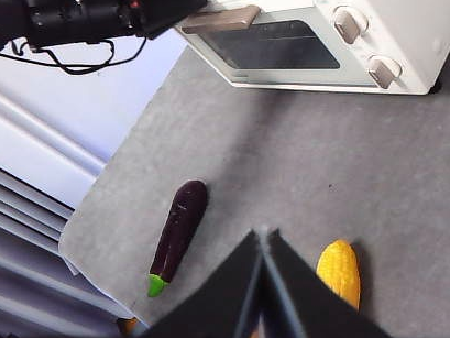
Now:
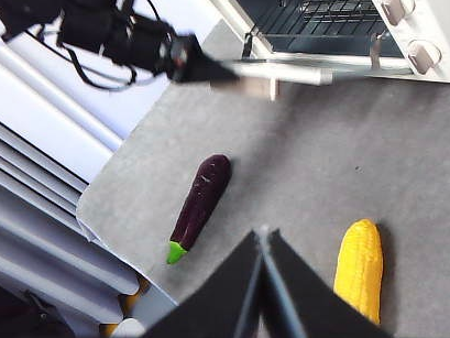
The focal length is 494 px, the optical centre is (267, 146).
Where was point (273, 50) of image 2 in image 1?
[240, 70]
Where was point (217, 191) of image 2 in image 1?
[194, 218]
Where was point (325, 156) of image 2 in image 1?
[299, 175]
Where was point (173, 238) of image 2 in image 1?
[152, 270]
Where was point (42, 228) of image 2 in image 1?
[33, 261]
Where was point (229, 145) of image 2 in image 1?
[204, 170]
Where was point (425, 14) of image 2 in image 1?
[379, 31]
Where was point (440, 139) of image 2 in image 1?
[410, 151]
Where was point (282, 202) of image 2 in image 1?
[259, 225]
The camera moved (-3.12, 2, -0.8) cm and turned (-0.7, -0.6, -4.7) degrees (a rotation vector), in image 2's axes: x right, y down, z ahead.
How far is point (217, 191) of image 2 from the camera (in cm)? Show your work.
Match in image 1: (194, 218)
Lens distortion: small
With the camera's turn undone = (194, 218) rotated by (0.7, 0.6, 4.7) degrees = (194, 206)
Disparity in x = 194 - 217 = -23 px
Pixels from centre = 194 - 267 = -73 px
Depth = (focal length * move right - pixels from centre * move ahead) / disparity = (494 * (-3.12) - (-73) * (-0.8)) / (-23) = (-1541.28 - 58.4) / (-23) = -1599.68 / (-23) = 69.6 cm
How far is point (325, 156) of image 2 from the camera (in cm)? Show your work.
Match in image 1: (299, 175)
Lens distortion: small
With the camera's turn undone = (299, 175) rotated by (0.7, 0.6, 4.7) degrees = (302, 172)
Disparity in x = 302 - 325 = -23 px
Pixels from centre = 302 - 267 = 35 px
Depth = (focal length * move right - pixels from centre * move ahead) / disparity = (494 * (-3.12) - 35 * (-0.8)) / (-23) = (-1541.28 - (-28)) / (-23) = -1513.28 / (-23) = 65.8 cm
